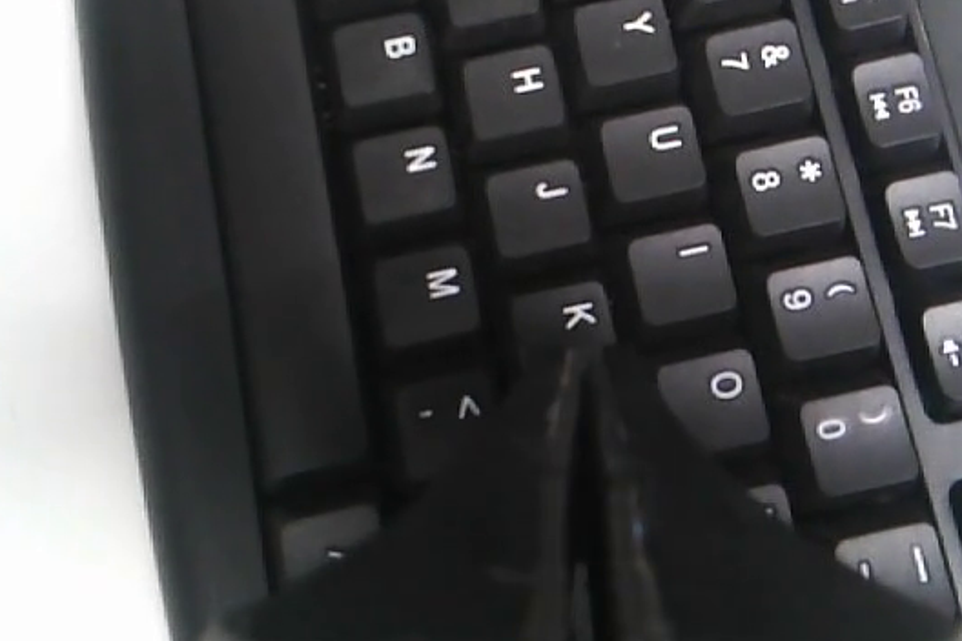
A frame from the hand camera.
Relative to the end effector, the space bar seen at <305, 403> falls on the left.
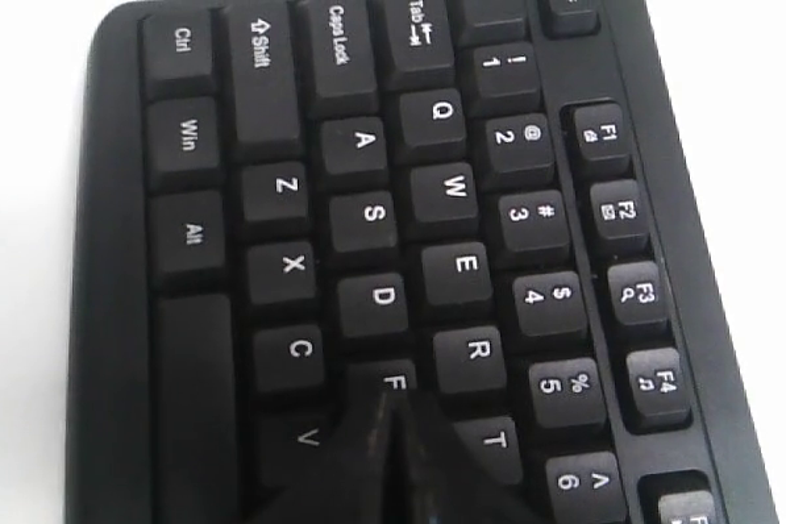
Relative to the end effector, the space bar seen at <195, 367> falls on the left.
